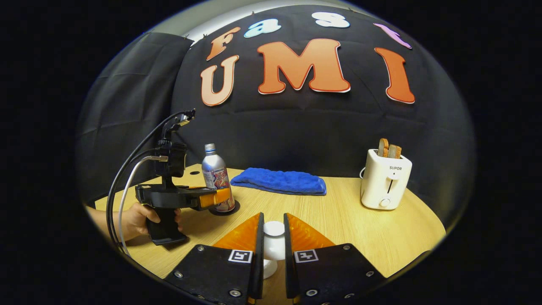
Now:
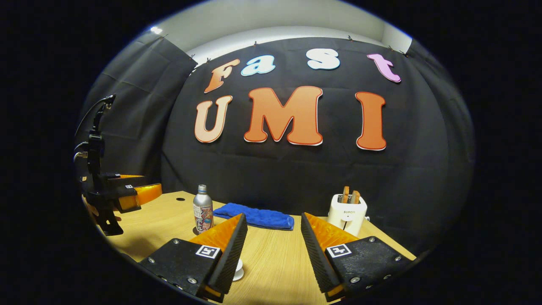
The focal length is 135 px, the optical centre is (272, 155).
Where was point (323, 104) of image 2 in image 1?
[343, 54]
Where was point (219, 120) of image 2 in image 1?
[227, 80]
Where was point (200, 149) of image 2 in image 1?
[210, 114]
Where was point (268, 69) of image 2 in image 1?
[273, 28]
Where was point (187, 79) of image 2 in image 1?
[186, 54]
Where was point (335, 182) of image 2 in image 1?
[367, 135]
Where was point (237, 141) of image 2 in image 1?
[250, 96]
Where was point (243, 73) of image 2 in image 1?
[246, 35]
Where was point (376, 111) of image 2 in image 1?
[398, 66]
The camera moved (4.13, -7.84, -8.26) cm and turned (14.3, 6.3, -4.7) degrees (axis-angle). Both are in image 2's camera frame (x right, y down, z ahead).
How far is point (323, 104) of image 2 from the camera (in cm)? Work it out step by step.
In image 1: (343, 54)
Lens distortion: too large to triangulate
Depth by eye ≈ 53.8 cm
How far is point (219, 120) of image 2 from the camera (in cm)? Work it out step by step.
In image 1: (227, 80)
Lens distortion: too large to triangulate
Depth by eye ≈ 71.5 cm
